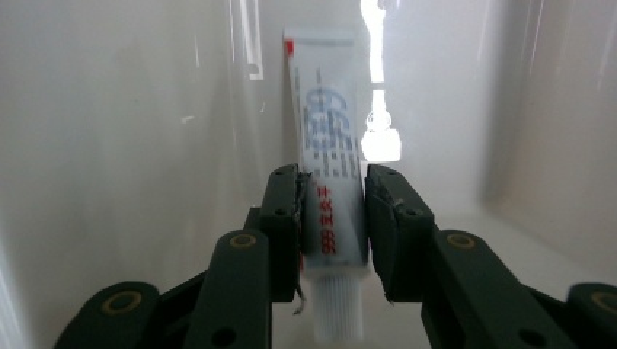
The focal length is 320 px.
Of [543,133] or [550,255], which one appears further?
[550,255]

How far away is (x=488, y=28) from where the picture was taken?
0.15 m

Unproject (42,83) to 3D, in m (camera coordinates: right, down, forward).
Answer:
(-0.135, -0.046, 0.160)

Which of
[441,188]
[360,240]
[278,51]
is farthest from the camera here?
[441,188]

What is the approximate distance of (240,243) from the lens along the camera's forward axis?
7.1cm

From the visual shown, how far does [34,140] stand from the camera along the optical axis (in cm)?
16.9

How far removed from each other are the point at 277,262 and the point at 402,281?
31 millimetres

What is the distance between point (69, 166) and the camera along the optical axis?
173mm

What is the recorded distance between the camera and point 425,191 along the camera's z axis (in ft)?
0.58

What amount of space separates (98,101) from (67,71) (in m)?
0.02

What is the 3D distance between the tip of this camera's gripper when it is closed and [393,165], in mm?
71

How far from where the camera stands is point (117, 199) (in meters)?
0.18

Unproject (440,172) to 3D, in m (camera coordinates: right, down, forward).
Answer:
(0.072, -0.001, 0.173)

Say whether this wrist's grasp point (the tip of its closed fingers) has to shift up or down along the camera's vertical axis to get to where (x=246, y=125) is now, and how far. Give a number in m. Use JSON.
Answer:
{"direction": "up", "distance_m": 0.032}

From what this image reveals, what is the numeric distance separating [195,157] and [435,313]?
14.0 cm

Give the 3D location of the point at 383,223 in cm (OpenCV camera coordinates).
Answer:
(2.0, 1.3, 8.4)

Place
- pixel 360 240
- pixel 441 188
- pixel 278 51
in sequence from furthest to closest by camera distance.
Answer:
pixel 441 188
pixel 278 51
pixel 360 240

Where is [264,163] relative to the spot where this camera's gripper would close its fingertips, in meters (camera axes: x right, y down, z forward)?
(-0.032, -0.012, 0.058)

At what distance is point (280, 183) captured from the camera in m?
0.09

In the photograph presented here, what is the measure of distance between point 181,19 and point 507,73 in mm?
164

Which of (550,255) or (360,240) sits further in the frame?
(550,255)

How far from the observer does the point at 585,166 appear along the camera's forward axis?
17.4 centimetres

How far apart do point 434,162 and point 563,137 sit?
7.0cm

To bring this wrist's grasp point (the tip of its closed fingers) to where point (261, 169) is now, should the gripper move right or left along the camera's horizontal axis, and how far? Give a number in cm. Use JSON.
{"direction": "left", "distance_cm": 3.4}

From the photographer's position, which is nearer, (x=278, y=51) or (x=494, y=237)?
(x=278, y=51)

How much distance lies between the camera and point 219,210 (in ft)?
0.59

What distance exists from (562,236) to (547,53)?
4.17 inches
